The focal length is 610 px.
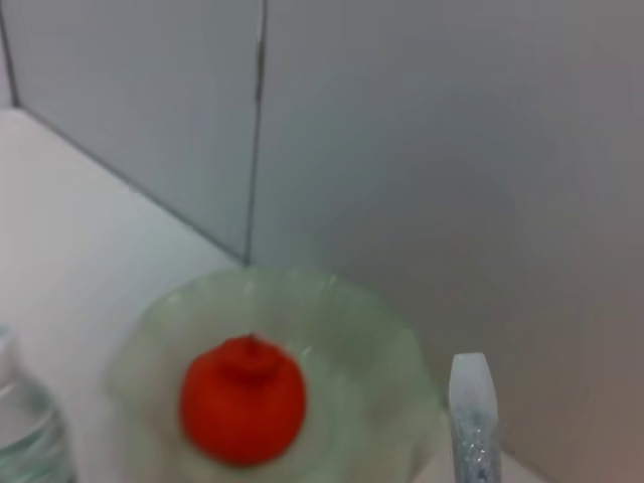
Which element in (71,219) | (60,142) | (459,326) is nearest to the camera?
(459,326)

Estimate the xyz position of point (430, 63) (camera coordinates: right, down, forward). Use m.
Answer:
(0.061, -0.108, 0.369)

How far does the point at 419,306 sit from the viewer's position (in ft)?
1.490

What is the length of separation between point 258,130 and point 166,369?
7.81 inches

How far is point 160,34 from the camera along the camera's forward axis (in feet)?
1.701

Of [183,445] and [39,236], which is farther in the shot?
[39,236]

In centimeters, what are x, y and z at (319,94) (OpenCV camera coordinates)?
(-0.7, -10.6, 43.4)

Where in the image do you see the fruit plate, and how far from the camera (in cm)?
(373, 361), 45.8 cm

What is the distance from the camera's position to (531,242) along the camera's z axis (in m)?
0.372

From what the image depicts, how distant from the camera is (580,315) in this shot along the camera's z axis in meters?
0.371

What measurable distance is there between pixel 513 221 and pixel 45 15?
0.517 m

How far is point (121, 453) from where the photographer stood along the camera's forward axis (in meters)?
0.409

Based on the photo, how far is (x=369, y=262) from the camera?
0.469 metres

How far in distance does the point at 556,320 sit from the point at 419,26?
0.199 m

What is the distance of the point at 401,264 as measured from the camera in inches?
17.64

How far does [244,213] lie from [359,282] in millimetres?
132

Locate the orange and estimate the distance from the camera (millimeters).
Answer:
(243, 398), 393 millimeters

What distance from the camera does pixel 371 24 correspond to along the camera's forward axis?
1.261ft

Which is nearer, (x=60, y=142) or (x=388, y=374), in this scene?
(x=388, y=374)
